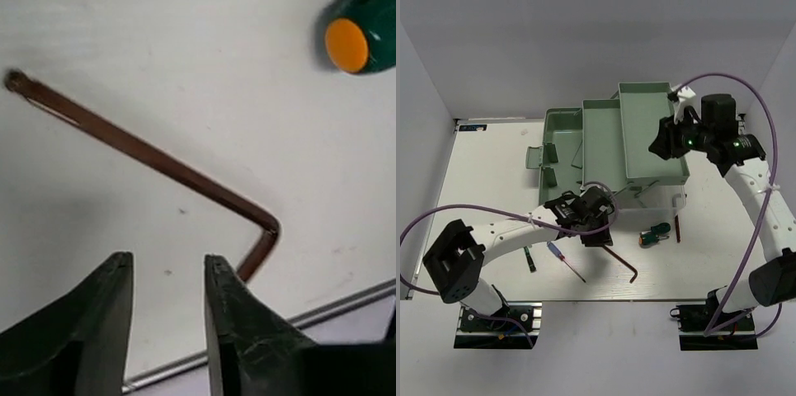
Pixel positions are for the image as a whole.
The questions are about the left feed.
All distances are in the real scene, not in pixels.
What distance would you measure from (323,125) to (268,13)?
67mm

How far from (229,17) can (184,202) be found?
8.3 cm

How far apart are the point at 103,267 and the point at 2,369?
64 mm

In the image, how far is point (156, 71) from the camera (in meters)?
0.200

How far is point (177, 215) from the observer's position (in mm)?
240

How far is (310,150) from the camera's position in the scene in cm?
25.7

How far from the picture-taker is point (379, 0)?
20.3 cm

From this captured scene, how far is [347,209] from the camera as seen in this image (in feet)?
0.954

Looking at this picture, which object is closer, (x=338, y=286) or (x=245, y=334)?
(x=245, y=334)

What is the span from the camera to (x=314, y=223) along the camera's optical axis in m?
0.284

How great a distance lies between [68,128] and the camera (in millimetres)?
196

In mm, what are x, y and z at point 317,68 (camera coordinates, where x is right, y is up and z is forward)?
(54, 59, 233)

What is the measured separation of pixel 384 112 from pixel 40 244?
182mm

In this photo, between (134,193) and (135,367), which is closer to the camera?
(134,193)

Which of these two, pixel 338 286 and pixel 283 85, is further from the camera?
pixel 338 286

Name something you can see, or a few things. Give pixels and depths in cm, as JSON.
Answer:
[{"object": "reddish-brown hex key", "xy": [157, 157], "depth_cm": 21.7}]

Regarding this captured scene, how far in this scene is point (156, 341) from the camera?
0.905ft

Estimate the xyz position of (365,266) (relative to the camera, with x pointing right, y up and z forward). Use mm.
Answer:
(106, -43, 326)
